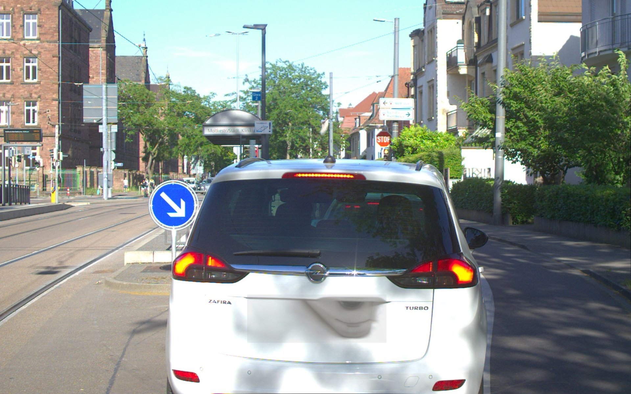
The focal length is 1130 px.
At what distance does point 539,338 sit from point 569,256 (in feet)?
38.7

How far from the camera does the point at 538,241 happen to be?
2642 centimetres

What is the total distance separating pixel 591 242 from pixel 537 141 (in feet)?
30.4

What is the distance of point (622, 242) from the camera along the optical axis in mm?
24624

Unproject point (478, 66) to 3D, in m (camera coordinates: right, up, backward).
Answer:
(9.34, 7.11, -63.63)

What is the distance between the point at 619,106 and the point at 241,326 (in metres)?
23.9

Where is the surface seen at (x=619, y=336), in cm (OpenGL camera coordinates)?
(317, -147, -1163)

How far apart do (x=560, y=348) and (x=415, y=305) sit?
5.31 meters

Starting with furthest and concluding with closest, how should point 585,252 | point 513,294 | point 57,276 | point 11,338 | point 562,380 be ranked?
point 585,252 > point 57,276 > point 513,294 > point 11,338 > point 562,380

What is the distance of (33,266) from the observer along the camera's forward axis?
1931 centimetres

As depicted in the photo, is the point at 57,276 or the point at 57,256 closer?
the point at 57,276

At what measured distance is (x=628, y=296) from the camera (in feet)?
50.5

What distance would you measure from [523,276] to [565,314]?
497 cm

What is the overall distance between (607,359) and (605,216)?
1606 cm

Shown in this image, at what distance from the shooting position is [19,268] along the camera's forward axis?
18.7 metres

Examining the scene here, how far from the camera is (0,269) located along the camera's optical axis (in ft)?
60.9

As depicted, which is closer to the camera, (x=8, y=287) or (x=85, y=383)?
(x=85, y=383)

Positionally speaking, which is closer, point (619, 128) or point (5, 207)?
point (619, 128)

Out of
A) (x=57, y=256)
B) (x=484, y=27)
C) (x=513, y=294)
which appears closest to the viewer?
(x=513, y=294)

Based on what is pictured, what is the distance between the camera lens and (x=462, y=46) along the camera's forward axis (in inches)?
2629

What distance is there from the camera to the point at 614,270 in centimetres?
1840

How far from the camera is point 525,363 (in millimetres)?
9697

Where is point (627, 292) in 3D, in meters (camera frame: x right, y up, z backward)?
(4.40, -1.39, -15.80)
